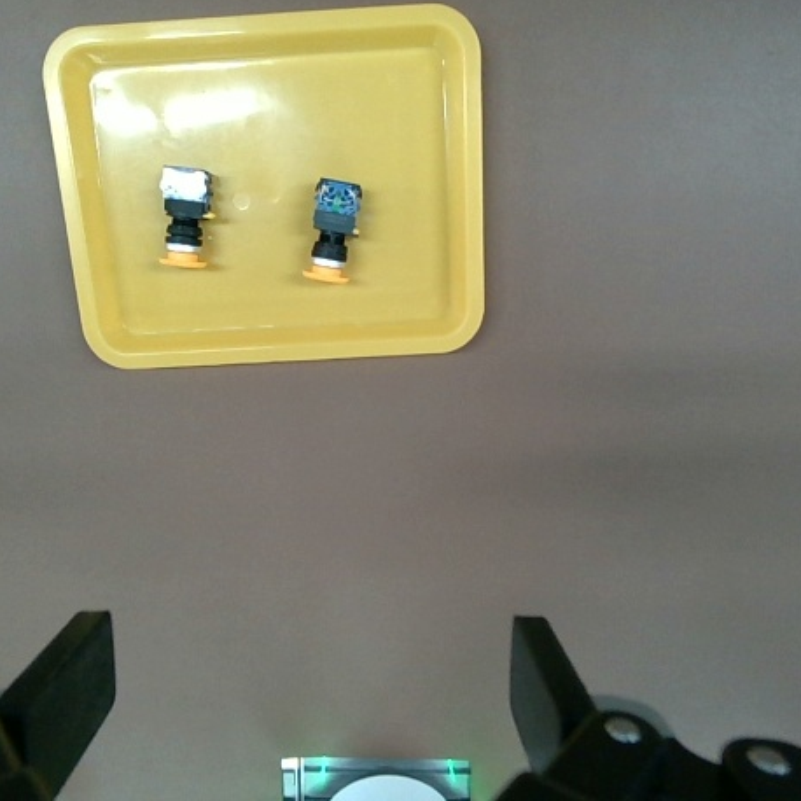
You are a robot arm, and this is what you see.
[request] Judging by the image, how wide do you think the yellow tray at <273, 324> is?
(a) 20.0 cm (b) 33.6 cm
[reply] (b)
[request] what depth is the yellow tray at <273, 324> at
(a) 35.8 cm (b) 59.1 cm
[reply] (b)
